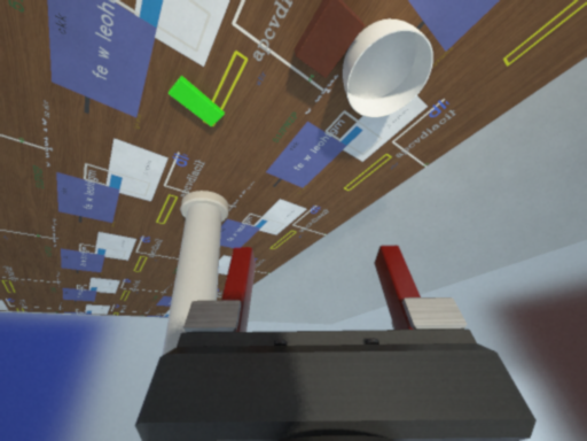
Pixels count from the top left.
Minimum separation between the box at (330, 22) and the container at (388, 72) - 0.5 cm
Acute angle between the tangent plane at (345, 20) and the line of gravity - 90 degrees
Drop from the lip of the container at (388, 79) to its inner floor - 3.5 cm
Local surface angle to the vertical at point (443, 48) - 90 degrees
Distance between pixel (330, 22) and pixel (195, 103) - 18.4 cm
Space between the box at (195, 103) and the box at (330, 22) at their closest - 12.0 cm
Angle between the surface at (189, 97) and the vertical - 89 degrees
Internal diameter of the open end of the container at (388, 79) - 9.3 cm
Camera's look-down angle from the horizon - 33 degrees
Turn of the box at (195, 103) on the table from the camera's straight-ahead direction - 34 degrees
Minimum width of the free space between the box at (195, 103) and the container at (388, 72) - 16.1 cm
